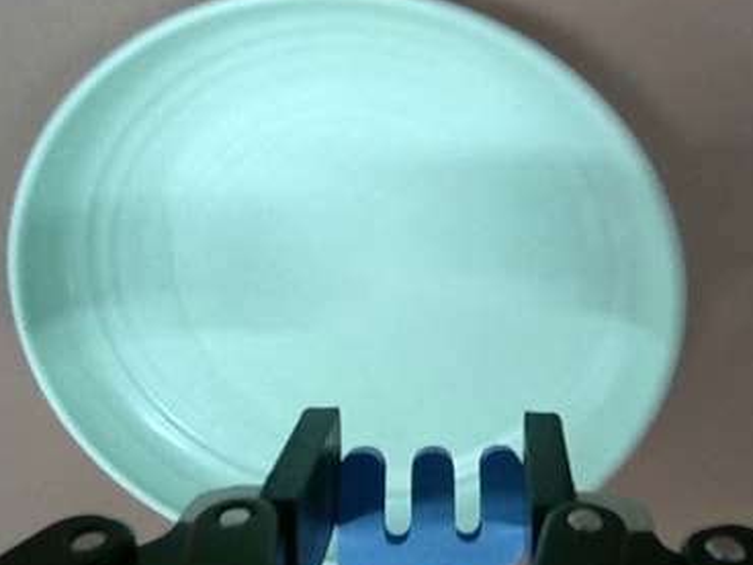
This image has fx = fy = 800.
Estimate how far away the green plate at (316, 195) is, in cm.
23.4
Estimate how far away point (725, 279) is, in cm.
26.2
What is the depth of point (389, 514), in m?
0.183
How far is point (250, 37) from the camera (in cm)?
21.6
